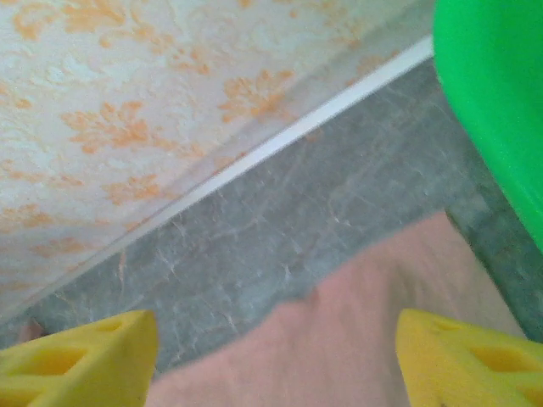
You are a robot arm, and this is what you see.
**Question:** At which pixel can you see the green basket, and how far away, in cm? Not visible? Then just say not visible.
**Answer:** column 492, row 85, 9.8 cm

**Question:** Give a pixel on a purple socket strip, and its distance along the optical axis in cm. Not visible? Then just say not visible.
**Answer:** not visible

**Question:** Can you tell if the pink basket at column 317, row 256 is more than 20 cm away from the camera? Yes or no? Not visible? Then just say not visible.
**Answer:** not visible

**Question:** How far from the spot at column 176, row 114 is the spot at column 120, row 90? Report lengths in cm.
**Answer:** 4.1 cm

